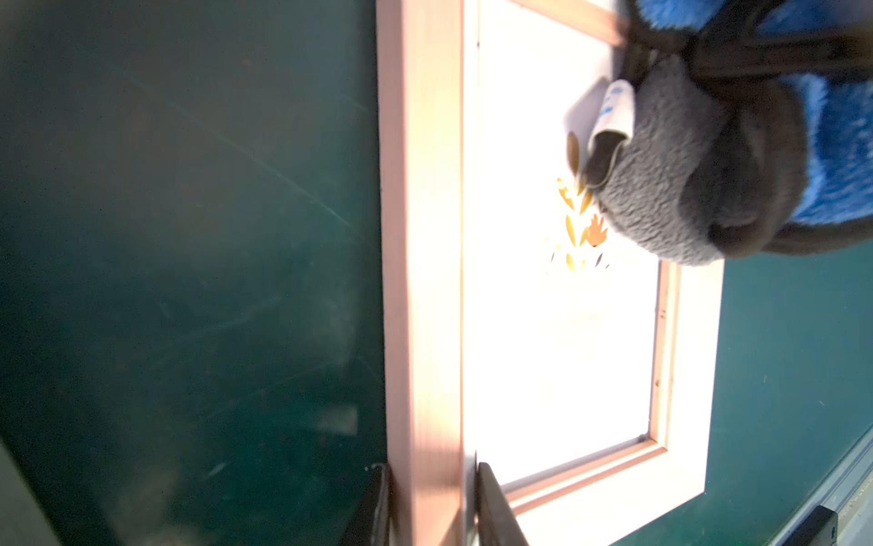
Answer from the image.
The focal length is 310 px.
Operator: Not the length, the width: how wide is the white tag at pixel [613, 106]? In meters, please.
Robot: Best guess: 0.011 m.
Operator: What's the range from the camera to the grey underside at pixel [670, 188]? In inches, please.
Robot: 3.9 in or so.
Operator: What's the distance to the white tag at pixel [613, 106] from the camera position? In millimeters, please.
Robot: The white tag at pixel [613, 106] sits about 104 mm away.
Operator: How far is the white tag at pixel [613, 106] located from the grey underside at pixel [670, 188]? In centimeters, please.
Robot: Best guess: 3.2 cm.
